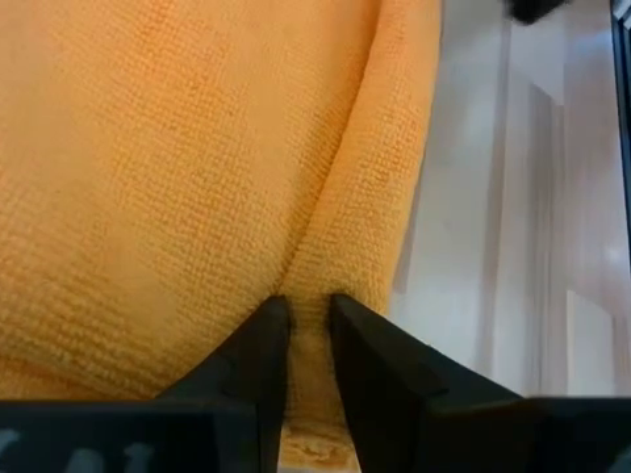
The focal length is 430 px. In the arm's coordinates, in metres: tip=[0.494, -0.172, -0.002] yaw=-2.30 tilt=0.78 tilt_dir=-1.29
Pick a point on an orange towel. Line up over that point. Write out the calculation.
Orange towel: pixel (309, 284)
Spot straight below the gripper: (303, 315)
Gap right in the picture ≈ -0.001 m
Gap up in the picture ≈ 0.007 m
Picture right, in the arm's axes = (cos(yaw), sin(yaw)) = (cos(-2.30), sin(-2.30)) = (-0.666, -0.746)
Picture up, in the arm's axes = (-sin(yaw), cos(yaw)) = (0.746, -0.666)
Move = gap right × picture right + gap up × picture up = -0.001 × (-0.666, -0.746) + 0.007 × (0.746, -0.666) = (0.006, -0.004) m
Goal = tip + move = (0.494, -0.172) + (0.006, -0.004) = (0.500, -0.176) m
Distance to move = √(0.006² + (-0.004)²) = 0.007 m
Already lined up (within 0.02 m)? 0.007 < 0.02, so yes
